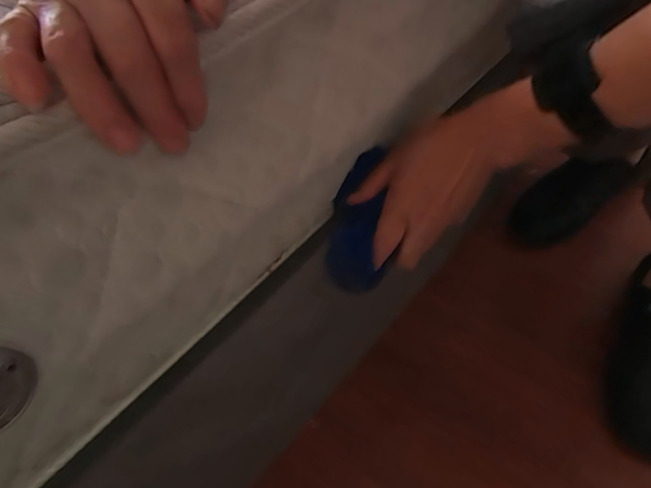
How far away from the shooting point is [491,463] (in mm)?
513

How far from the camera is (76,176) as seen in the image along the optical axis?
0.645 ft

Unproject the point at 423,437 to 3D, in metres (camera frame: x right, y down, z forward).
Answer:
(0.114, 0.227, 0.549)

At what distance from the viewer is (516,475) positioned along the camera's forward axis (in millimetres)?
497

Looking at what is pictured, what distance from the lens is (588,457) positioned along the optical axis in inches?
18.90

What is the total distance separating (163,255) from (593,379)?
0.49 metres

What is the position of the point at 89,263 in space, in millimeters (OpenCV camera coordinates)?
(-112, 9, 207)

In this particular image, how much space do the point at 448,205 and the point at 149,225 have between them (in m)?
0.24

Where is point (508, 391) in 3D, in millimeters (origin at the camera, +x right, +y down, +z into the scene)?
(210, 171, 549)

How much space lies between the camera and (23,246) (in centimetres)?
18.5

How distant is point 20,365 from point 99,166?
9.7cm

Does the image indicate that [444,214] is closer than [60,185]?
No

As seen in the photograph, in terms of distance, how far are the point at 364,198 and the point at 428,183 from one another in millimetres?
53

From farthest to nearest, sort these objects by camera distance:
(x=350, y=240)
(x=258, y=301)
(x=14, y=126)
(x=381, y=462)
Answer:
(x=381, y=462) > (x=350, y=240) > (x=258, y=301) > (x=14, y=126)

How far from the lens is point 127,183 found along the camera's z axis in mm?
215

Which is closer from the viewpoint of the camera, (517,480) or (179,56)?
(179,56)

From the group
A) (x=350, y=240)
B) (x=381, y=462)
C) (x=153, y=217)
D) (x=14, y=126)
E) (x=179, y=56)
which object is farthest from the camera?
(x=381, y=462)

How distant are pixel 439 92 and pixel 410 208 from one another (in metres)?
0.15

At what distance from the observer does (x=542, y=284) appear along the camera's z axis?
60.2 cm

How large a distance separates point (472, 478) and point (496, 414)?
75mm

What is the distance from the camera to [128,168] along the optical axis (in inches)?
8.44

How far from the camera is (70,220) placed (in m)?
0.20

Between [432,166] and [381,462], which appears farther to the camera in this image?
[381,462]
